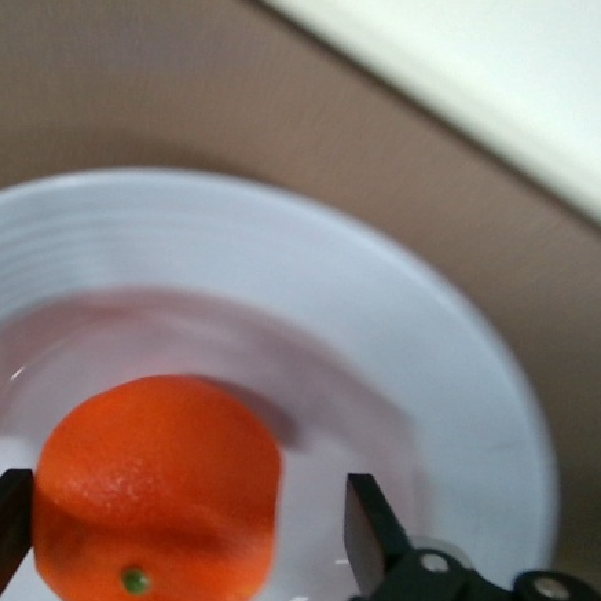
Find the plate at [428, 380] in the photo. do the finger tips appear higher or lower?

Lower.

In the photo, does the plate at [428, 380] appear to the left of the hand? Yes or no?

No.

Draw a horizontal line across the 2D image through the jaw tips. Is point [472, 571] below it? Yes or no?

Yes.

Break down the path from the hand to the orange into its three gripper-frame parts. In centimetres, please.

0.7 centimeters to the left; 1.7 centimeters up; 3.2 centimeters back.

